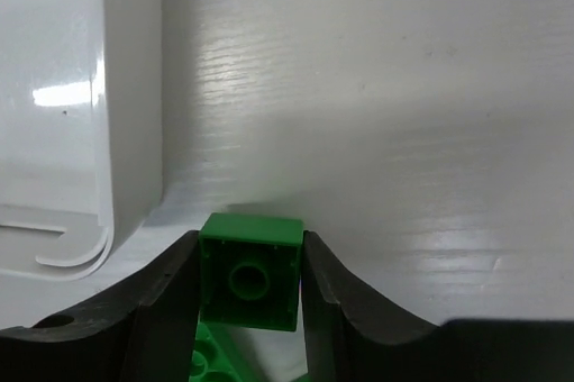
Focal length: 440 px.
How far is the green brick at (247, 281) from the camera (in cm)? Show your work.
Physical size ≈ 3.5 cm
Endpoints: (244, 326), (252, 216)
Size in pixels = √((252 - 244)² + (326 - 216)²) = 110 px
Distance = focal length · physical size / size in pixels = 440 · 3.5 / 110 = 14.0 cm
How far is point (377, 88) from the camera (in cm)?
14.0
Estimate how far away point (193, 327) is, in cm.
12.6
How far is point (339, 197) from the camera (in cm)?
15.1
